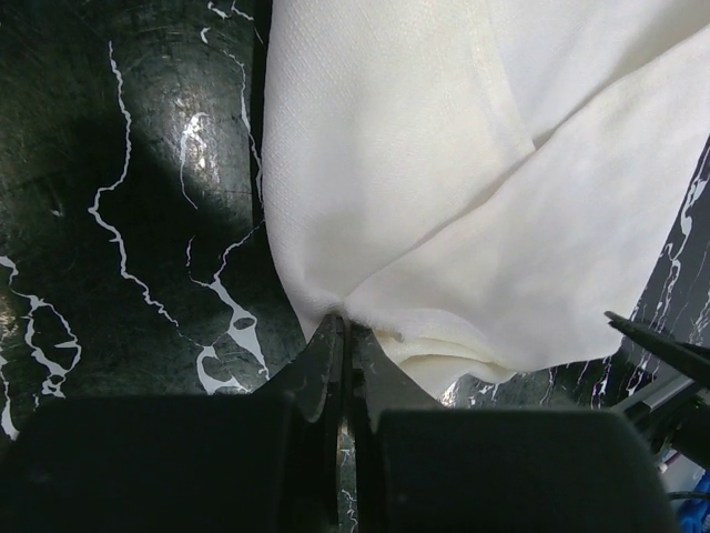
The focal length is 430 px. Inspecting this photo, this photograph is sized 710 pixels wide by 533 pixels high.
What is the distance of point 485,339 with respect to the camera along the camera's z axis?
0.659 ft

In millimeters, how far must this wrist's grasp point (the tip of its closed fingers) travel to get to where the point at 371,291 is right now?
22

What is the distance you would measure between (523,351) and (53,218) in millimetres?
211

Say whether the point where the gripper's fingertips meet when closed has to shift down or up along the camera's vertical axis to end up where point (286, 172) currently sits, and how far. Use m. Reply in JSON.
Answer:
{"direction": "up", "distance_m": 0.050}

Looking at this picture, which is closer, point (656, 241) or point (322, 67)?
point (322, 67)

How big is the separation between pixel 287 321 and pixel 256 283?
22 mm

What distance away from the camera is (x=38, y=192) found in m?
0.107

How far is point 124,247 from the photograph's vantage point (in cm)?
12.3

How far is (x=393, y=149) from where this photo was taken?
15.5 centimetres

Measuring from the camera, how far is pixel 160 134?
4.59 inches

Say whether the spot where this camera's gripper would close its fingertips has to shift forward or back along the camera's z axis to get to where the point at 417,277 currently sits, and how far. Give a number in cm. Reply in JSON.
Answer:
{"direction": "forward", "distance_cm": 2.9}

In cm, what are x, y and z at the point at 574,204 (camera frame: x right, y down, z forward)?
(10.8, -3.3, 21.3)

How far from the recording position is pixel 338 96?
0.449 feet

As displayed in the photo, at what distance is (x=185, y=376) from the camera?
15.0 centimetres

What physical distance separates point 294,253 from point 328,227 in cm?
1.6

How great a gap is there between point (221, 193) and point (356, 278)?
0.060 metres

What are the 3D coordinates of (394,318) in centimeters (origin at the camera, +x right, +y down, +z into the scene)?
(1.4, 1.8, 16.1)

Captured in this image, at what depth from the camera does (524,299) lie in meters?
0.220

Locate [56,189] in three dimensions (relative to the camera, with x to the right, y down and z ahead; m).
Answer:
(-0.077, -0.021, 0.109)

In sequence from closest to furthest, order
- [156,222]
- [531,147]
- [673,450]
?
[156,222] < [531,147] < [673,450]

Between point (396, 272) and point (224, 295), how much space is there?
0.067 meters

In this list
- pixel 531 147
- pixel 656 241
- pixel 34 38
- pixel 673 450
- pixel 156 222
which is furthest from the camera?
pixel 673 450

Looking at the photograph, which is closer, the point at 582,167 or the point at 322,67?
the point at 322,67

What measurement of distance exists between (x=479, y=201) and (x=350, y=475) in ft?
0.417

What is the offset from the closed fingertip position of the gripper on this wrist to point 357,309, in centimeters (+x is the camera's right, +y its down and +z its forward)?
(0.2, -0.6, 0.5)

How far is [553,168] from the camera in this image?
19.7 cm
